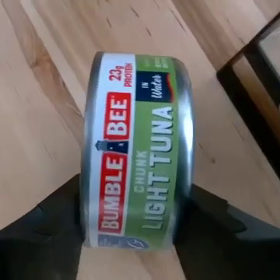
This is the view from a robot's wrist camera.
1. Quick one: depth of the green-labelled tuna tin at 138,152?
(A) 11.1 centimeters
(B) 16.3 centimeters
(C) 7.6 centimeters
C
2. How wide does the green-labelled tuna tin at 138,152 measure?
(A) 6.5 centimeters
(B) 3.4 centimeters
B
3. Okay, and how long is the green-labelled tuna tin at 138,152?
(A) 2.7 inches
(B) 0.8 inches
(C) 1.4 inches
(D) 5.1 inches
A
